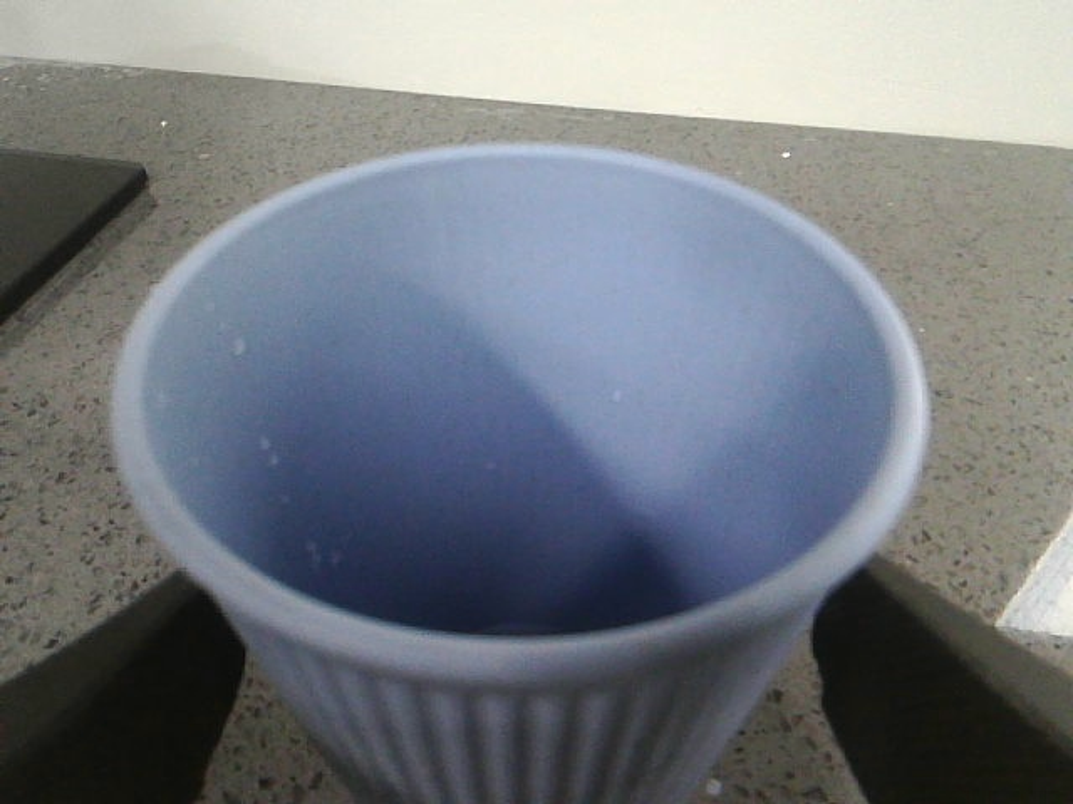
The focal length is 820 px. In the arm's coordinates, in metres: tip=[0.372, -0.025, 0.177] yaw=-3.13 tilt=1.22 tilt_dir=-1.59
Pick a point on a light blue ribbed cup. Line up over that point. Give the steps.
Light blue ribbed cup: pixel (522, 436)
Going straight down, the gripper lands at: (527, 800)
Error right in the image ≈ -0.005 m
Error up in the image ≈ 0.026 m
Image right, in the arm's axes = (cos(yaw), sin(yaw)) = (cos(-3.13), sin(-3.13)) = (-1.000, -0.012)
Image up, in the arm's axes = (-sin(yaw), cos(yaw)) = (0.012, -1.000)
Move = error right × image right + error up × image up = -0.005 × (-1.000, -0.012) + 0.026 × (0.012, -1.000) = (0.005, -0.026) m
Target = tip + move = (0.372, -0.025) + (0.005, -0.026) = (0.377, -0.051) m
Distance to move = √(0.005² + (-0.026)²) = 0.026 m
Lined up before the move (within 0.02 m)? 0.026 ≥ 0.02, so no
